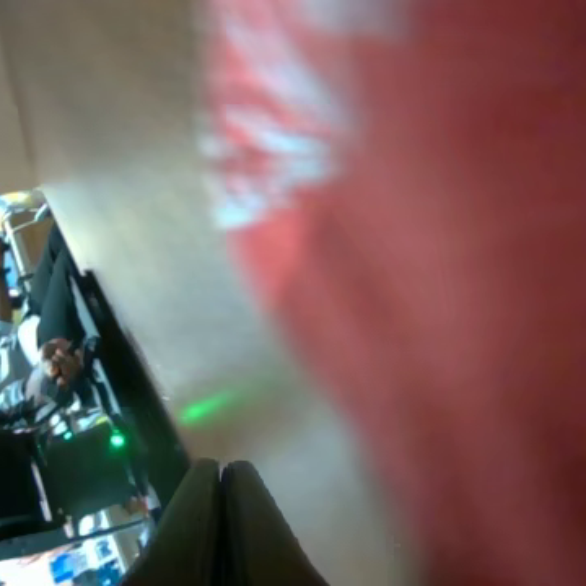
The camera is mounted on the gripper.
Question: How far is the lettered red cloth at (x=477, y=152) from where the picture was taken? Round it.
Answer: ~0.09 metres

Question: Tell me the horizontal and vertical moves to align the end effector with the lettered red cloth at (x=477, y=152). Round it.
Answer: 0.04 metres to the right / 0.06 metres up

